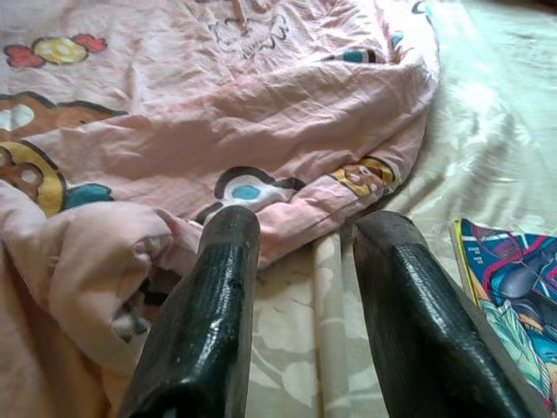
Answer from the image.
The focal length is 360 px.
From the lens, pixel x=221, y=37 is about 56.2cm away.
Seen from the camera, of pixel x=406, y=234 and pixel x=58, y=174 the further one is pixel x=58, y=174.
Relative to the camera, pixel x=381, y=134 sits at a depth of 39.4cm.
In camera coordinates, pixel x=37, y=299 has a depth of 19.2cm.
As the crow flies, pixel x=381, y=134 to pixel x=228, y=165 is 17.7cm.
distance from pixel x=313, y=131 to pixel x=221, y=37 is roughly 31.1cm
